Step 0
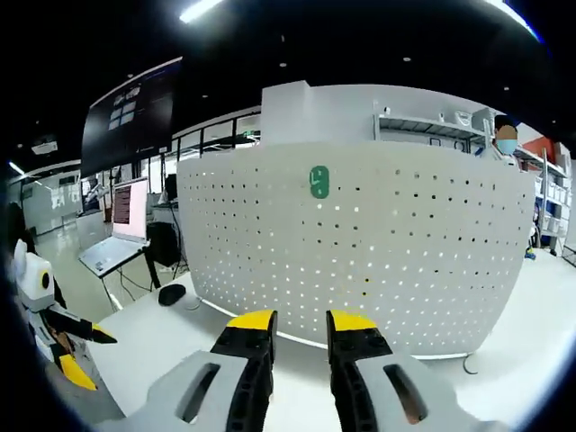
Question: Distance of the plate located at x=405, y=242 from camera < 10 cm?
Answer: no

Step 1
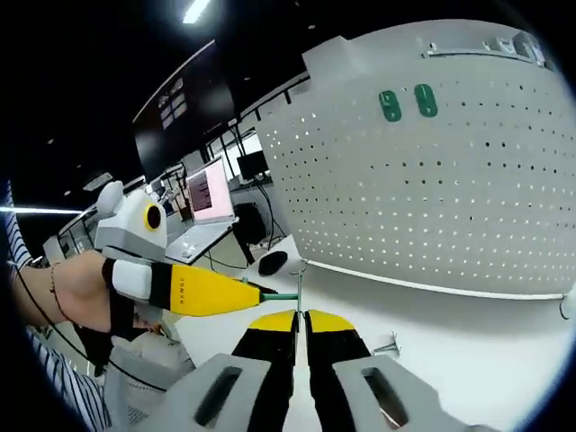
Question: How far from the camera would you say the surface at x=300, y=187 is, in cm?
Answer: I'd estimate 38.9 cm.

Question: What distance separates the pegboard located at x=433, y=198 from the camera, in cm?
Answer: Close to 21.9 cm.

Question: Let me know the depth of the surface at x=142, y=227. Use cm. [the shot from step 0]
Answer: 51.5 cm.

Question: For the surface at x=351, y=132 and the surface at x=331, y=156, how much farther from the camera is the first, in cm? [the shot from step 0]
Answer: Something like 219.3 cm.

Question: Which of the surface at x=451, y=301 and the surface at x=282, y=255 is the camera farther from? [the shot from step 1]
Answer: My answer is the surface at x=282, y=255.

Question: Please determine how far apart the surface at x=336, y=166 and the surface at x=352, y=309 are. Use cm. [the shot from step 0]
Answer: I'd say 22.0 cm.

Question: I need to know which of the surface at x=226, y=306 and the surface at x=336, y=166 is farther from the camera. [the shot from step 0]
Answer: The surface at x=226, y=306 is the farther one.

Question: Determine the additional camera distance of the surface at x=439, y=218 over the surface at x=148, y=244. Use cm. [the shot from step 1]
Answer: About 8.6 cm further away.

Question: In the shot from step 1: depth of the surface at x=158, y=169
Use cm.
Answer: Estimated at 64.3 cm.

